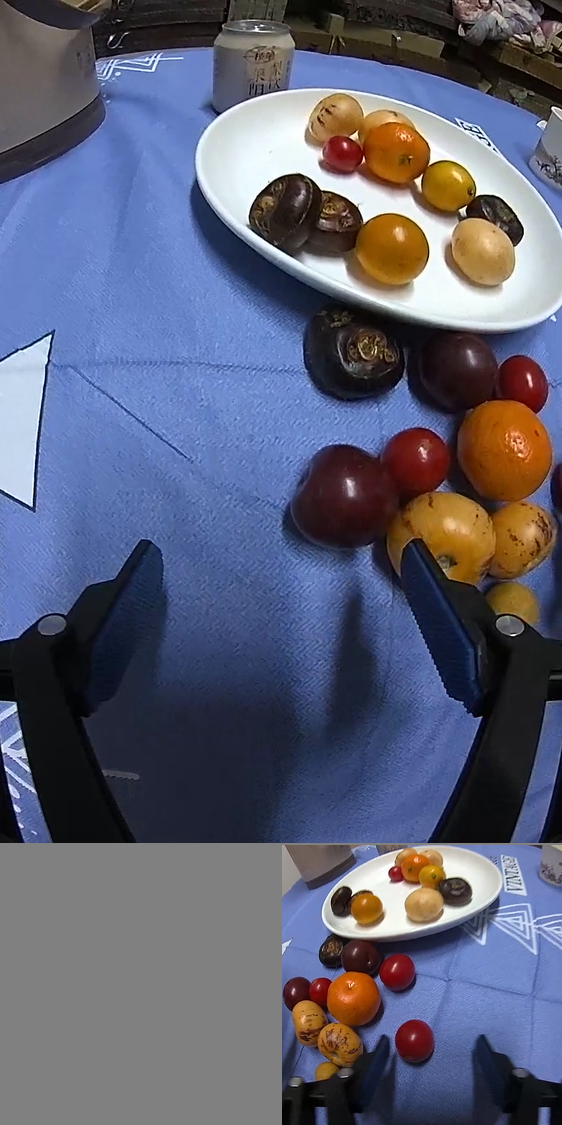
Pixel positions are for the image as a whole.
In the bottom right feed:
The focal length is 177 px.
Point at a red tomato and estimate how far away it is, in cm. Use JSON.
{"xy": [414, 1040], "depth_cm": 12.1}
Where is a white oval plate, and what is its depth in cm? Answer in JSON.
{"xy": [481, 871], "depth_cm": 21.6}
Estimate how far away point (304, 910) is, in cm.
27.7
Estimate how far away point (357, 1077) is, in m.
0.073
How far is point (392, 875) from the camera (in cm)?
23.2
